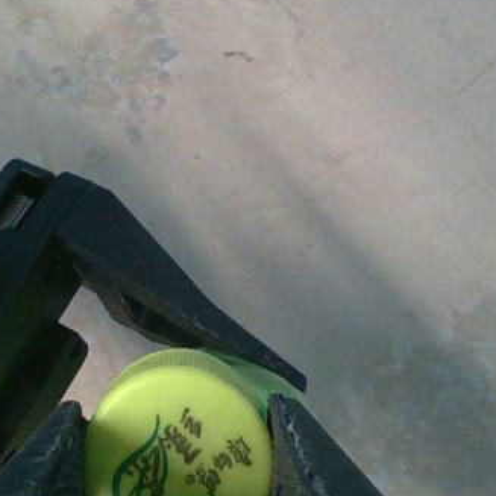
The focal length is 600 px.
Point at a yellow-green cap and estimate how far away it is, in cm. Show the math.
Pixel: (178, 475)
Edge pixels: (86, 455), (271, 460)
Span in pixels = sqrt((271 - 86)**2 + (460 - 455)**2) = 185 px
True span ~ 2.7 cm
Depth = focal length * true span / span in pixels = 600 * 2.7 / 185 = 8.8 cm
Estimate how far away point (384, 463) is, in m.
0.300
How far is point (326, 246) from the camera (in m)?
0.360
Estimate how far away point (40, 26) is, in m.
0.473
